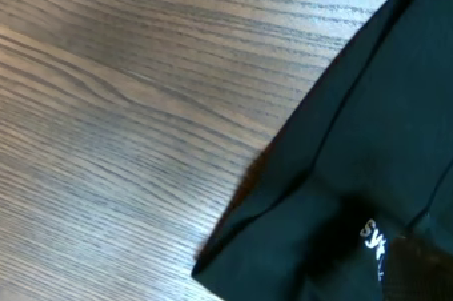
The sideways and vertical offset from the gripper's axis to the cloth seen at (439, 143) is 12.5cm right and 4.0cm down.
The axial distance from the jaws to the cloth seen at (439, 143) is 10.6cm.
